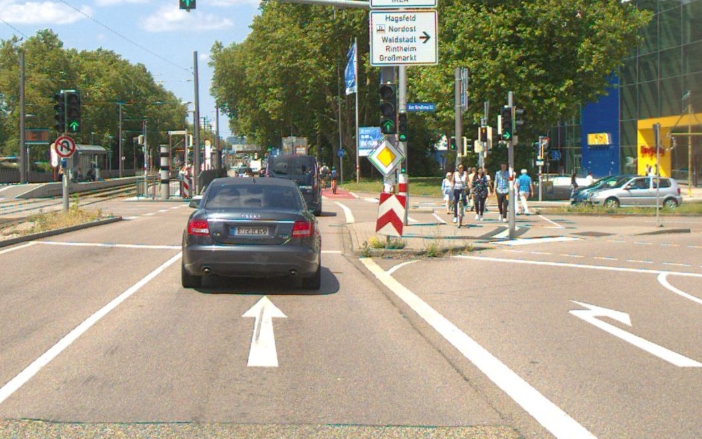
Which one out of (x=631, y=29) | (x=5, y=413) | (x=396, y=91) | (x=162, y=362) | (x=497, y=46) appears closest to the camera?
(x=5, y=413)

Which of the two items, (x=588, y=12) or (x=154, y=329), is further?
(x=588, y=12)

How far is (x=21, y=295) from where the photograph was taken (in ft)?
42.5

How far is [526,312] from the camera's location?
12.2 metres

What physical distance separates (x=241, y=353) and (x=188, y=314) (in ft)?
8.79

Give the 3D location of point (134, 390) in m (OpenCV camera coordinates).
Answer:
(-1.51, 1.13, 7.52)

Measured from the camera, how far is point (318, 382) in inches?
313

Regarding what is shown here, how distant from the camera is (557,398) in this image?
24.7 ft

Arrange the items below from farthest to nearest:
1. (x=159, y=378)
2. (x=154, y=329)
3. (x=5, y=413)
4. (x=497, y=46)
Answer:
(x=497, y=46), (x=154, y=329), (x=159, y=378), (x=5, y=413)

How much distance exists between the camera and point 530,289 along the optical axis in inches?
585

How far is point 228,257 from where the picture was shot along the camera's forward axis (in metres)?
13.1

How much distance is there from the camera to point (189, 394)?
737 centimetres

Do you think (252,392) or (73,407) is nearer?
(73,407)

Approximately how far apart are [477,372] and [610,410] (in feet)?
4.51

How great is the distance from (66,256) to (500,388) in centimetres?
1226

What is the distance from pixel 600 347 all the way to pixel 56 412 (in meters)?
5.14

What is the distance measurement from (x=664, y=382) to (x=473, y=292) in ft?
20.4

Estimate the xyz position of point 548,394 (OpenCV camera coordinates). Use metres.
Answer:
(1.35, 1.14, 7.61)

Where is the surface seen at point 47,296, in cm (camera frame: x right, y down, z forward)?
(-364, 88, 1291)

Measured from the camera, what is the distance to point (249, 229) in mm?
13211

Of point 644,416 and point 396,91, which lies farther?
point 396,91

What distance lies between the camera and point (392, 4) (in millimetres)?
24835

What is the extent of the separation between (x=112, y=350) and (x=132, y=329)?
1.26 metres
